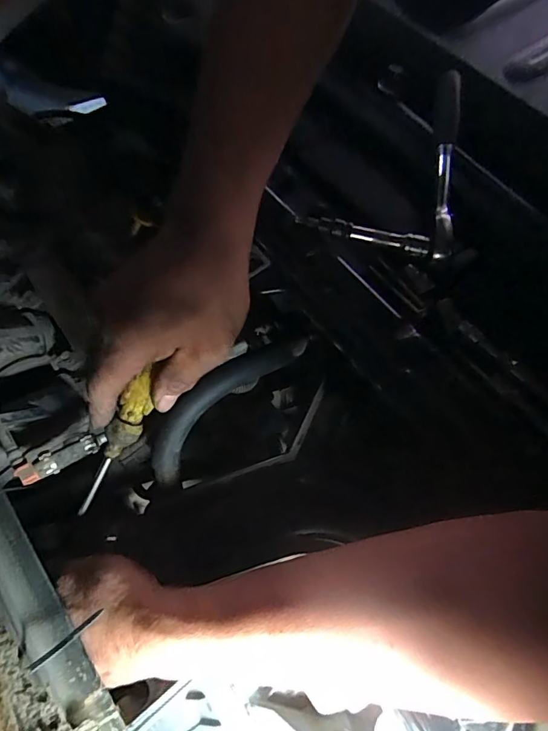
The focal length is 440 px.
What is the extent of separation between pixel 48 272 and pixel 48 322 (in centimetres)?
5.0

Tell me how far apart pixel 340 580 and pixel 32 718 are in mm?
156

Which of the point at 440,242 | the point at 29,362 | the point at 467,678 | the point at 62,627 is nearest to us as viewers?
the point at 467,678

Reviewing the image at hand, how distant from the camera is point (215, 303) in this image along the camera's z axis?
25.5 centimetres

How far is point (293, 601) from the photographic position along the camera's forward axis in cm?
23.9

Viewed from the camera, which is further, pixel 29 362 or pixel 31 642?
pixel 29 362

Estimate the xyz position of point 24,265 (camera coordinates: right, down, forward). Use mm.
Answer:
(-238, -95, 419)

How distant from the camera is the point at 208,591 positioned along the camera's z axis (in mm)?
265

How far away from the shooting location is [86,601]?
0.877 ft

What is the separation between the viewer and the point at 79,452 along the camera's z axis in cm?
33.3

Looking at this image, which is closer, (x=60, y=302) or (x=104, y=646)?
(x=104, y=646)

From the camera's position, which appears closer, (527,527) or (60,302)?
(527,527)

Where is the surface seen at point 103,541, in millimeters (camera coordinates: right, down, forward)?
(-134, 138, 344)

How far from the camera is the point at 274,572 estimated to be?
267 millimetres

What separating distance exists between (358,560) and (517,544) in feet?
0.277

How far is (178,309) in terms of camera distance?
9.78 inches

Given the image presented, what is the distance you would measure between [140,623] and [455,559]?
178 mm

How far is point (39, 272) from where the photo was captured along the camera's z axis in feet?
1.370

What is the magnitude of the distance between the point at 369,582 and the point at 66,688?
6.77 inches

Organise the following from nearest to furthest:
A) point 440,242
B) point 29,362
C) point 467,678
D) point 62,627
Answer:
point 467,678 → point 62,627 → point 440,242 → point 29,362

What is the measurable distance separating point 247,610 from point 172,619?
0.043 meters

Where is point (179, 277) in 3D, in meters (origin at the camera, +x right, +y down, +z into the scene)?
(-0.055, -0.051, 0.253)

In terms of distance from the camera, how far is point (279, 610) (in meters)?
0.236
